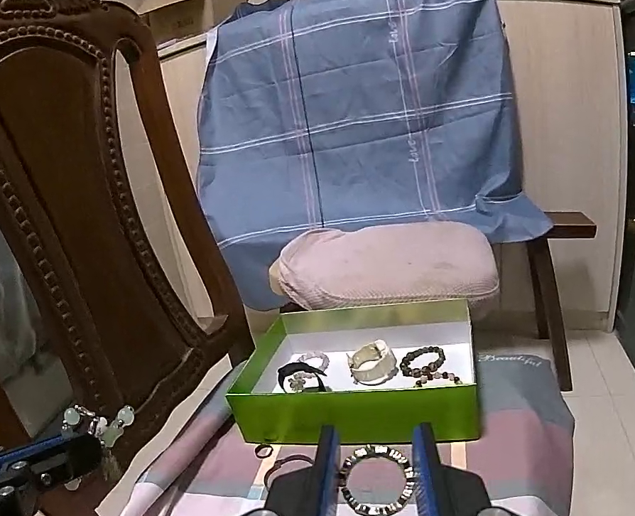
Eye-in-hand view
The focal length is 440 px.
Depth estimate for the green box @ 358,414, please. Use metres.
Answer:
0.427 metres
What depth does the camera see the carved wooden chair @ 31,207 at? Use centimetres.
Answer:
36.0 centimetres
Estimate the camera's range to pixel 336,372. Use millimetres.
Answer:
588 millimetres
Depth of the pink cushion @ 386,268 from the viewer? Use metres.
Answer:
0.724 metres
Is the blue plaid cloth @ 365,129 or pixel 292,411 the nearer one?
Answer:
Pixel 292,411
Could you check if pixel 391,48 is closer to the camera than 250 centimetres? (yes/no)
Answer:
Yes
